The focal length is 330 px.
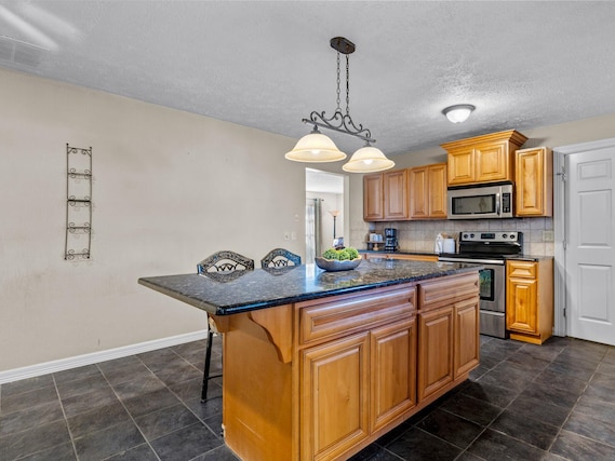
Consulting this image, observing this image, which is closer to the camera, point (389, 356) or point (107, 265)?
point (389, 356)

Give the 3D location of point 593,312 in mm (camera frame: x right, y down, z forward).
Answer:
(3091, 885, 3463)

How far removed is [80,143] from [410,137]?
146 inches

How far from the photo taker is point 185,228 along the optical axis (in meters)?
3.60

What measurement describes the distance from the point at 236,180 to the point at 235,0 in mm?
2307

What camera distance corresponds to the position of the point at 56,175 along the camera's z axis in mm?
2898

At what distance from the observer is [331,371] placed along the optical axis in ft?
5.04

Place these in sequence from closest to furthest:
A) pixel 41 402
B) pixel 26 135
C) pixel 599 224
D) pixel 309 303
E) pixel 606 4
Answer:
pixel 309 303 → pixel 606 4 → pixel 41 402 → pixel 26 135 → pixel 599 224

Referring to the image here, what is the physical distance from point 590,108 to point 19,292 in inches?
215

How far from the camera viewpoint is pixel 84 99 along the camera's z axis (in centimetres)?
303

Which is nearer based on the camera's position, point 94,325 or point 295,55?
point 295,55

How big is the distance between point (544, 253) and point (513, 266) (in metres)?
0.64

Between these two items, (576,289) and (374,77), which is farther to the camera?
(576,289)

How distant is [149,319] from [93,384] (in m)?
0.82

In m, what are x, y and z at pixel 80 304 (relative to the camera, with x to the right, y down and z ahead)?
(-2.01, 0.66, 3.00)

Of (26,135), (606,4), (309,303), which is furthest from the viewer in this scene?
(26,135)

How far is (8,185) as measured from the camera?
8.86 feet

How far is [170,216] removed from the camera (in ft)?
11.5

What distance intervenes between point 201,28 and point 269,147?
87.6 inches

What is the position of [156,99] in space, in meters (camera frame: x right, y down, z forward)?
(-1.47, -1.28, 3.28)

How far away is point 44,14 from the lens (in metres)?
2.02

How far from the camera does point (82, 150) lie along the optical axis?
119 inches

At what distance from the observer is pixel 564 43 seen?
2.16 meters
